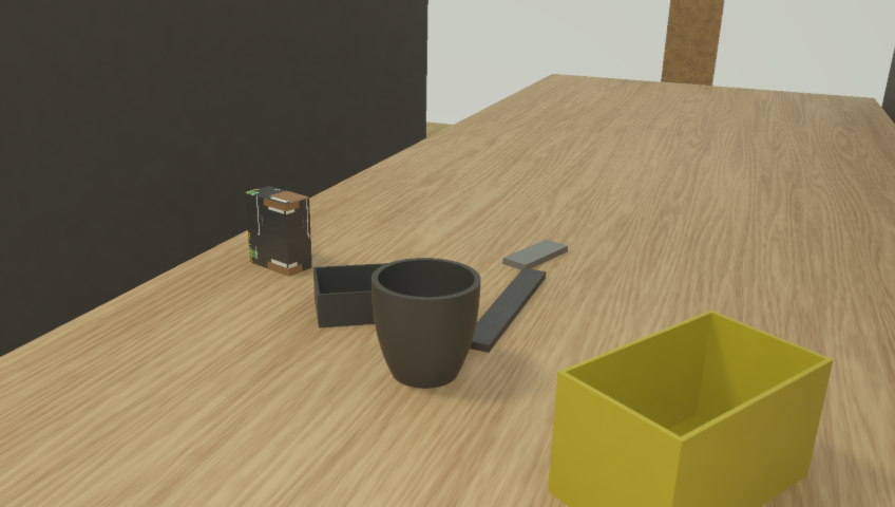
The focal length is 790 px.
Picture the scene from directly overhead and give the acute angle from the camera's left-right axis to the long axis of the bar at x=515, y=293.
68 deg.

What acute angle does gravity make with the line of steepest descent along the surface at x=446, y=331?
5 deg.

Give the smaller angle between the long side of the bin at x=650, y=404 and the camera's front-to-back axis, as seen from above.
52 deg.

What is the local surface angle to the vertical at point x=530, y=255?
89 deg.

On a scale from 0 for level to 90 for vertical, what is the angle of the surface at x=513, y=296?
0 deg.

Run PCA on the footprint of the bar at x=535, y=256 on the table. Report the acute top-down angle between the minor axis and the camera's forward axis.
49 deg.

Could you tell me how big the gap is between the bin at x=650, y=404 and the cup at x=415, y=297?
10.3 centimeters.

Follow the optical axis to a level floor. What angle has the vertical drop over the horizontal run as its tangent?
21 deg.

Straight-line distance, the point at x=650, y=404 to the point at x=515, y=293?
20.6 centimeters.

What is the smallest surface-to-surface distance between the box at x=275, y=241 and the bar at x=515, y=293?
17.0 centimeters.

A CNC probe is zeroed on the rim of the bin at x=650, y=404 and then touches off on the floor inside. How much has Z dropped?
6.7 centimeters.

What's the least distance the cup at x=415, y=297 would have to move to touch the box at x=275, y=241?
16.0 centimeters.

